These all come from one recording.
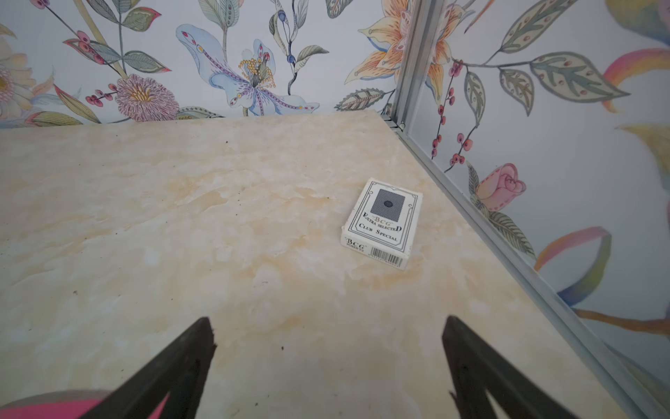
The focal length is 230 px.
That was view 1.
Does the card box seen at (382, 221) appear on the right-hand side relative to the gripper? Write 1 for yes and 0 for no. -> 1
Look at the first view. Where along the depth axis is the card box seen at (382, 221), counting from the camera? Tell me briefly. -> Around 238 mm.
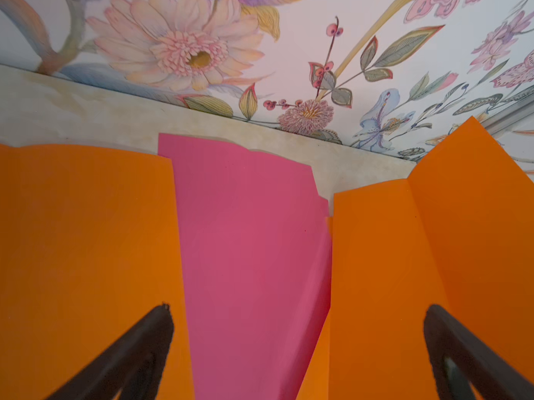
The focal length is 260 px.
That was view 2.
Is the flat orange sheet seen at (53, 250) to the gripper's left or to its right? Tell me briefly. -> Easy: left.
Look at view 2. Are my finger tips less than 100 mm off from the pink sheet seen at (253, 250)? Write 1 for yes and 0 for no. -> 0
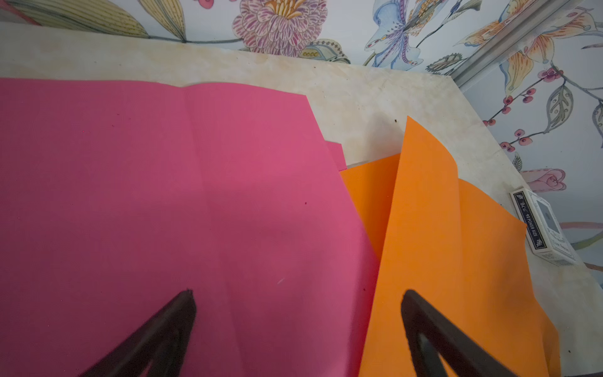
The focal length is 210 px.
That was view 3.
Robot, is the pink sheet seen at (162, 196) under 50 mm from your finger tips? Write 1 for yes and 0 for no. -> 0
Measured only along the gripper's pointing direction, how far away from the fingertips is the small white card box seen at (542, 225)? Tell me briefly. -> About 167 mm, forward only.
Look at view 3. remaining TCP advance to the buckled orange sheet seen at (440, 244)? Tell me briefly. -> About 71 mm along the axis.
